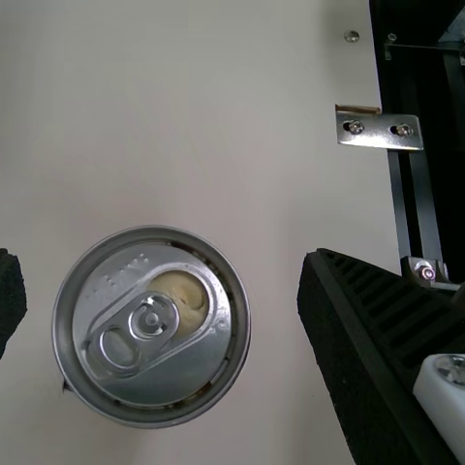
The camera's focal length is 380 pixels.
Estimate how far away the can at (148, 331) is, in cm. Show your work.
Actual size ≈ 13.0 cm
Edge pixels: (106, 416), (196, 236)
Apparent size = sqrt((196 - 106)^2 + (416 - 236)^2) = 201 px
Depth = focal length * actual size / apparent size = 380 * 13.0 / 201 = 24.6 cm
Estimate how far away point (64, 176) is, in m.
0.290
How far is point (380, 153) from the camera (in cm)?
30.5
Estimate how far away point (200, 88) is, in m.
0.322
